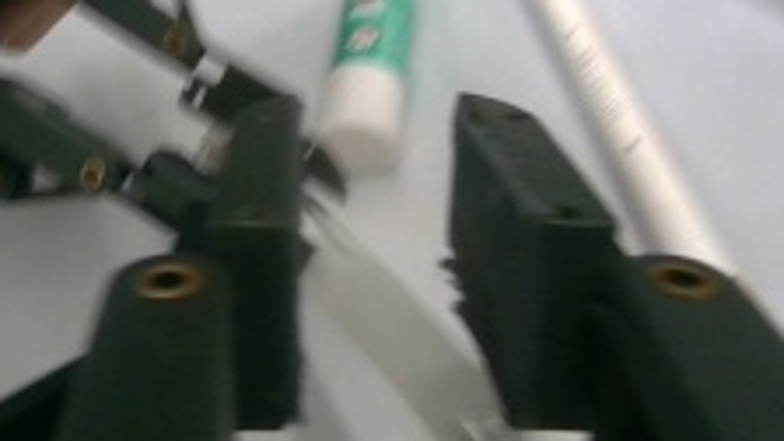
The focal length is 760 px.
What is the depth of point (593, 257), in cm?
7.5
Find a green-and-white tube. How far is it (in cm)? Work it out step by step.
Location: (372, 43)
Edges: (334, 46), (410, 58)
Span in the image = sqrt((410 - 334)**2 + (58 - 46)**2) = 77 px
Actual span ~ 2.5 cm
Distance from the camera = focal length * actual span / span in the image = 760 * 2.5 / 77 = 24.7 cm
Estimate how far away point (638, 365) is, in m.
0.062
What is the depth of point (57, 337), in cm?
23.6
